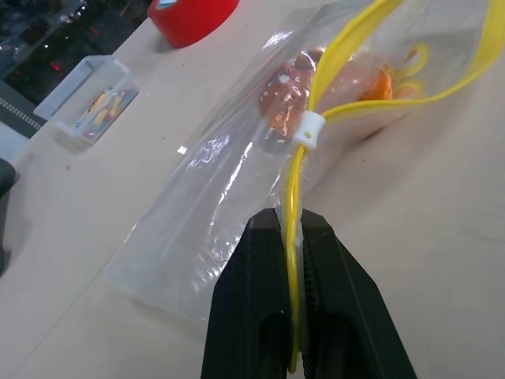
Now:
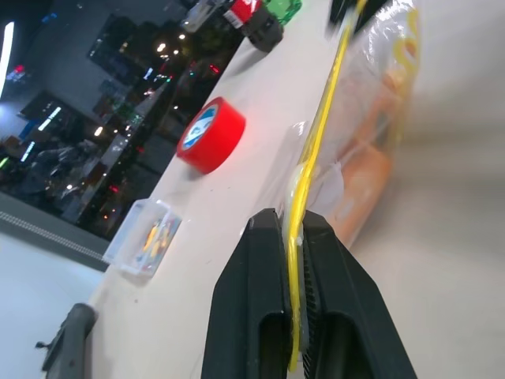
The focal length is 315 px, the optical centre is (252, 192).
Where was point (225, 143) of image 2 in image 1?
[210, 15]
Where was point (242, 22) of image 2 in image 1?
out of view
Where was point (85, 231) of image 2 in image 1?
[14, 86]
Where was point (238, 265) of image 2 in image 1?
on the gripper
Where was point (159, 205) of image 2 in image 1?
[116, 67]
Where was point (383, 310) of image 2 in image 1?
on the gripper
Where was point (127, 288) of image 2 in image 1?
[59, 153]
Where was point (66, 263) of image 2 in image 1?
out of view
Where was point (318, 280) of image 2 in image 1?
on the gripper
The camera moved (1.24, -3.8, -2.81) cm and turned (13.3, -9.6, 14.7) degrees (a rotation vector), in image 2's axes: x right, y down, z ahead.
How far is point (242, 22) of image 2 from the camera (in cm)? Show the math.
In image 1: out of view, so can't triangulate
Estimated depth ~ 50.7 cm
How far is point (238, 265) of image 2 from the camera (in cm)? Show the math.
In image 1: it moves with the camera, so can't triangulate
Estimated depth ~ 6.9 cm
